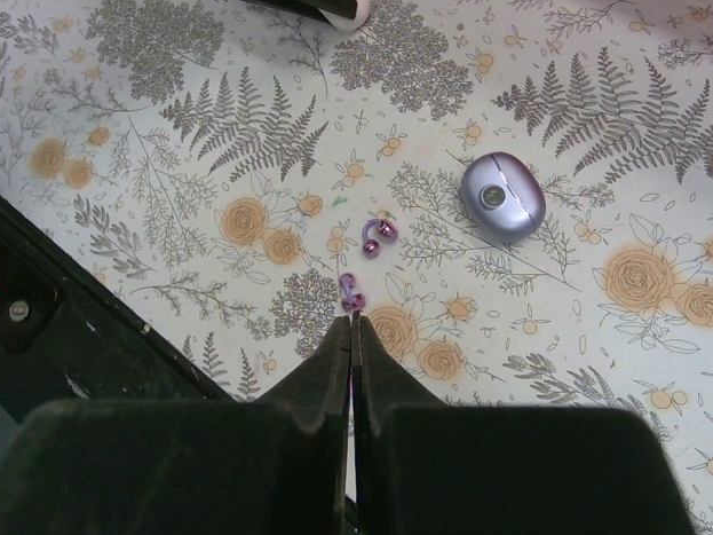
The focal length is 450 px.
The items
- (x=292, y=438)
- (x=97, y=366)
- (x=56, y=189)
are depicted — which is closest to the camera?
(x=292, y=438)

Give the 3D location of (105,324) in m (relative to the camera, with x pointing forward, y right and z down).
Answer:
(0.374, -0.210, 0.048)

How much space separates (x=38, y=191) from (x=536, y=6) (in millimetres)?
460

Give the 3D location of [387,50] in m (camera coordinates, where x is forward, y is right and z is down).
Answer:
(0.366, 0.025, -0.176)

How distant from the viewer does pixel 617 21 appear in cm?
33.1

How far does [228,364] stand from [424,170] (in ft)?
0.691

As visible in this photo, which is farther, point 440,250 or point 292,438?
point 440,250

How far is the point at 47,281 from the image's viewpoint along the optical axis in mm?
387

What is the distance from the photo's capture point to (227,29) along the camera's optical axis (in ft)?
1.322

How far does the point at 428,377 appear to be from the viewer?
31.3 centimetres

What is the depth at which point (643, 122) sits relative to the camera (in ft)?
1.031

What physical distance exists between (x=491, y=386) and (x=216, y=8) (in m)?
0.401

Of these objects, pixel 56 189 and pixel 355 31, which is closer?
pixel 355 31

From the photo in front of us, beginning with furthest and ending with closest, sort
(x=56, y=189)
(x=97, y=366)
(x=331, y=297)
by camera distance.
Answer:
(x=56, y=189) → (x=97, y=366) → (x=331, y=297)

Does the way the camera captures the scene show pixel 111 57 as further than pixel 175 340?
Yes

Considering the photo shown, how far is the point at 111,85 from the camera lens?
1.373ft

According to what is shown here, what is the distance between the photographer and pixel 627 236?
0.303 metres

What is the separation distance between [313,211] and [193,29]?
8.56 inches

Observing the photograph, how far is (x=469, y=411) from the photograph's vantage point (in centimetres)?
3.4

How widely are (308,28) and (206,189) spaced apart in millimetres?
164

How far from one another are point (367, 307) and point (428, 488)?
300 mm

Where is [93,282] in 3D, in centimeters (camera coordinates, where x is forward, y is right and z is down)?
(38.4, -22.7, 1.3)

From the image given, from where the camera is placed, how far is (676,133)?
12.14 inches
